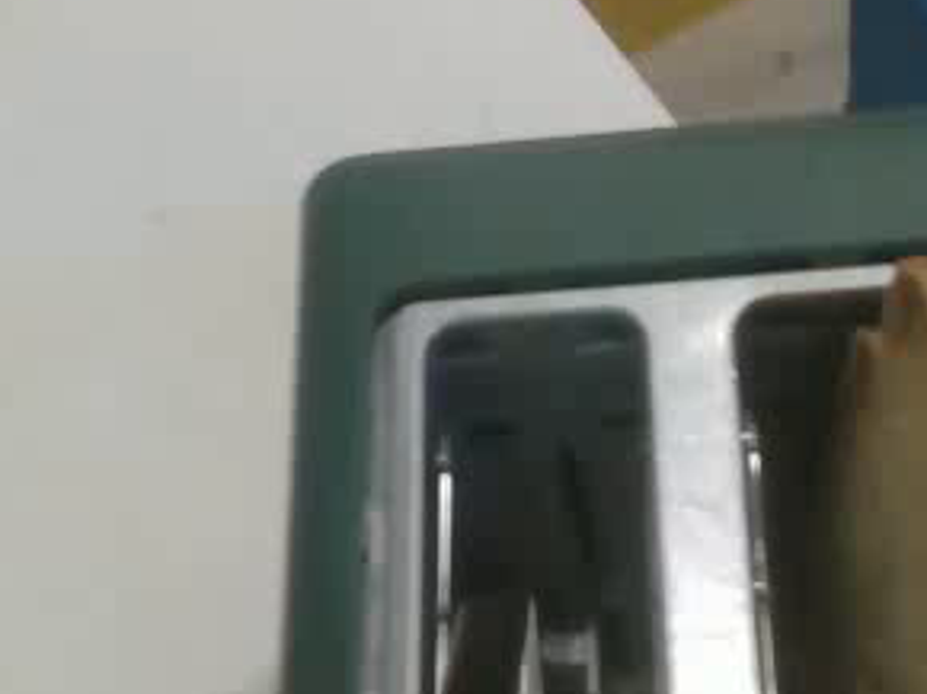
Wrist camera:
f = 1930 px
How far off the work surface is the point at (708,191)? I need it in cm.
16.0 centimetres

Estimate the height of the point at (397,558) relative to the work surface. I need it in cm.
15.4 centimetres

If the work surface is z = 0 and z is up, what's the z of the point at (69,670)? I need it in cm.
0.0 centimetres

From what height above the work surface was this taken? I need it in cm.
41.6 centimetres

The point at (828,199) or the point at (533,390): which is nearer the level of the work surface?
the point at (533,390)

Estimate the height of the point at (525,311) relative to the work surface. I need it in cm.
15.9 centimetres

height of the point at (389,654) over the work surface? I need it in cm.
15.5 centimetres

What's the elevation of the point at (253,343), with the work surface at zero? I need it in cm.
0.0 centimetres

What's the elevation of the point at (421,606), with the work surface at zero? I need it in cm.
15.3 centimetres

